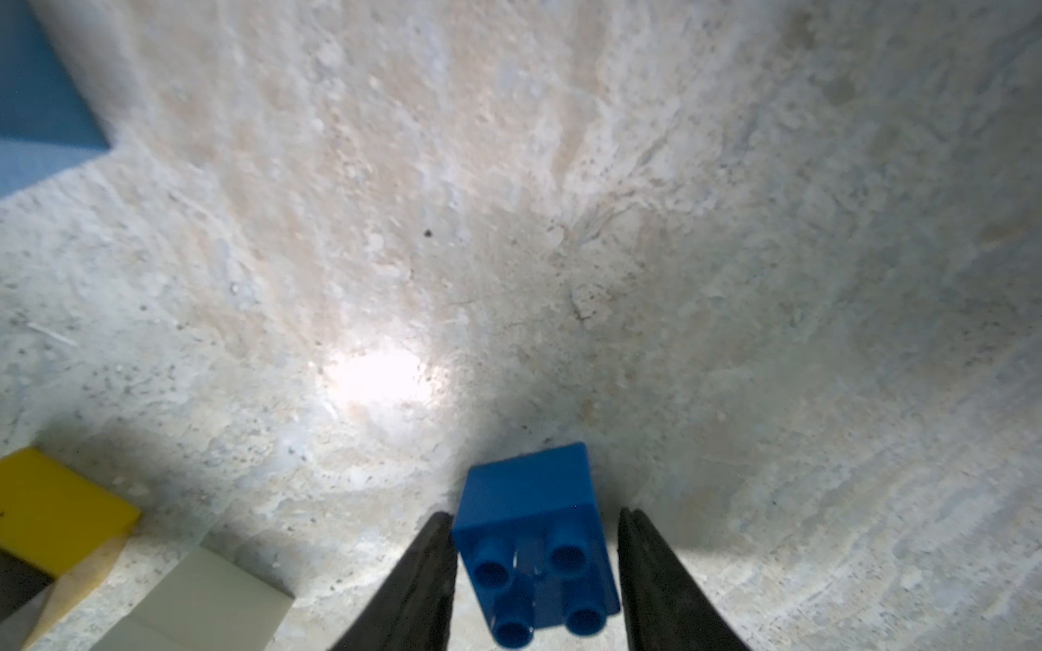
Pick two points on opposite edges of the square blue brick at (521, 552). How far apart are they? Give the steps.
Physical span ≈ 3.1 cm
Endpoints: (464, 564), (603, 535)
Span in pixels = √((603 − 464)² + (564 − 535)²) = 142 px
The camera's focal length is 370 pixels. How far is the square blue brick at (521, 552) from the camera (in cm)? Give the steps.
Depth = focal length × physical span ÷ span in pixels = 370 × 3.1 ÷ 142 = 8.1 cm
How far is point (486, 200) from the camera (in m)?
0.078
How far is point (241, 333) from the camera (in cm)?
8.5
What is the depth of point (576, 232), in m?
0.080
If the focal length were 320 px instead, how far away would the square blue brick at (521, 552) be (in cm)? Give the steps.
Depth = focal length × physical span ÷ span in pixels = 320 × 3.1 ÷ 142 = 7.0 cm
